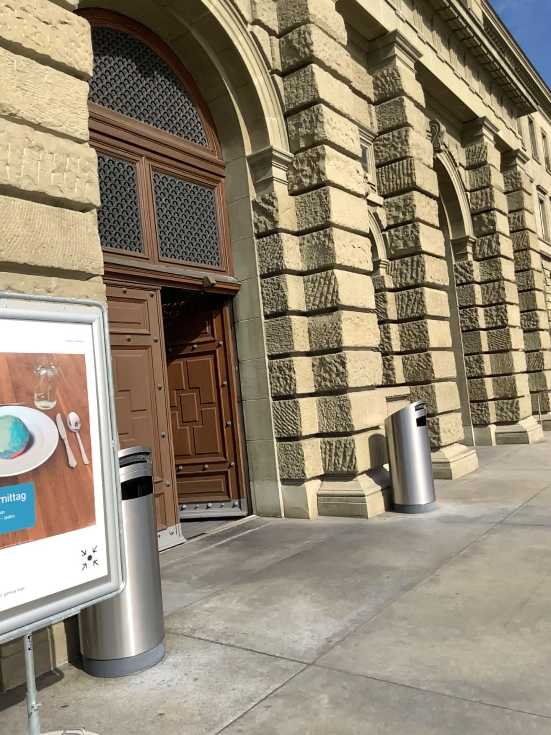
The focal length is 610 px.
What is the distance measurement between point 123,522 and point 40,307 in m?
1.10

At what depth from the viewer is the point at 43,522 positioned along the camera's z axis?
2633 mm

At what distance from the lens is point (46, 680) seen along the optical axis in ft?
11.0

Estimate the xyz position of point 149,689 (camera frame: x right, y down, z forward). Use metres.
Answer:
(-0.65, 1.70, 3.15)

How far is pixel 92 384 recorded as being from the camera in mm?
2885

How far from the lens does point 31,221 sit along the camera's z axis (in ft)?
13.3

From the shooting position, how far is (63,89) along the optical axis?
14.5 feet

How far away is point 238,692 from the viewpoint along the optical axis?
3074 millimetres

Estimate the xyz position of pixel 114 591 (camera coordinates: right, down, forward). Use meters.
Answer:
(-0.77, 1.11, 2.93)

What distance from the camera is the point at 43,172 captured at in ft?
13.6

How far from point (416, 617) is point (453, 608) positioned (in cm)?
25

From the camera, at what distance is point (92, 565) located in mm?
2803

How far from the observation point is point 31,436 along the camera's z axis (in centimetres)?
260

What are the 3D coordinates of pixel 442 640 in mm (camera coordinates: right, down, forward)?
(964, 1612, 3500)
